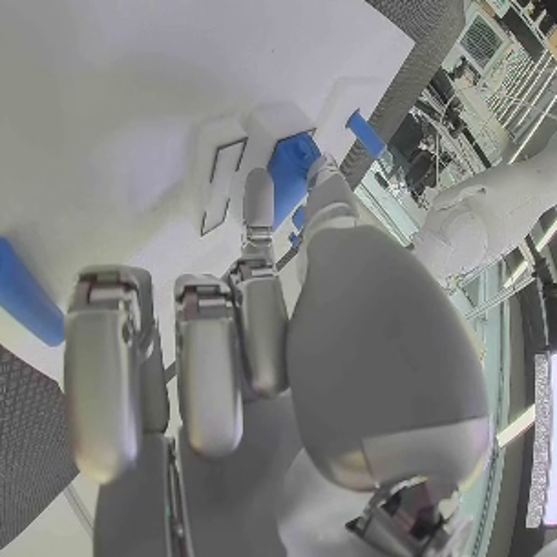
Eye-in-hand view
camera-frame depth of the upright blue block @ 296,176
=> The depth is 122 millimeters.
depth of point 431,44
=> The depth is 259 millimeters.
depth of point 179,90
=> The depth is 77 millimeters.
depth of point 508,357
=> The depth is 1471 millimeters.
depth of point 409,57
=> The depth is 237 millimeters.
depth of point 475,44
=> The depth is 1370 millimeters.
